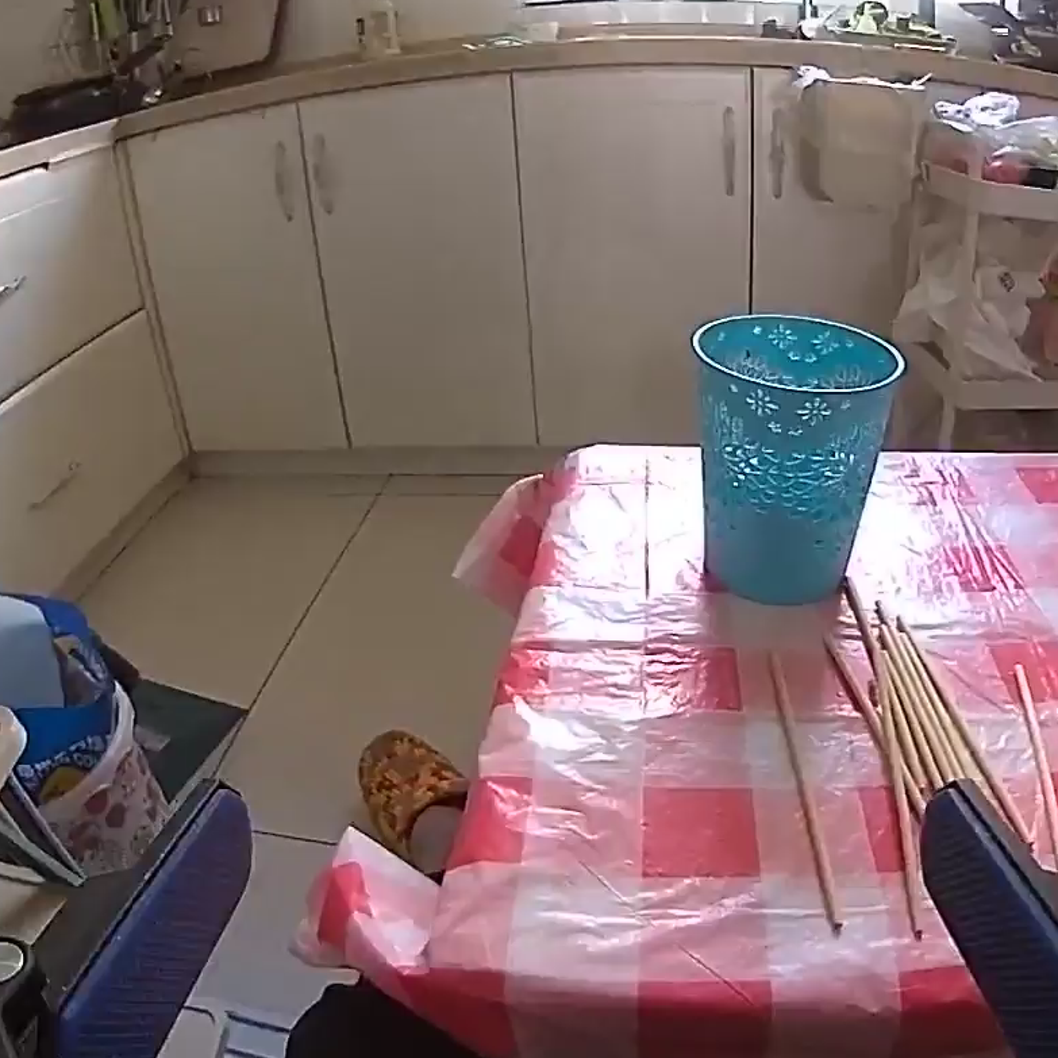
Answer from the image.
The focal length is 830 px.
Depth-wise, of the long wooden chopstick at (807,807) and the slipper, the nearer is the long wooden chopstick.
The tall blue cut-out basket is roughly 11 cm across.
In camera coordinates, the tall blue cut-out basket has a depth of 44 cm.
distance from the tall blue cut-out basket at (792,392) to the long wooden chopstick at (807,807) is roughly 22 cm
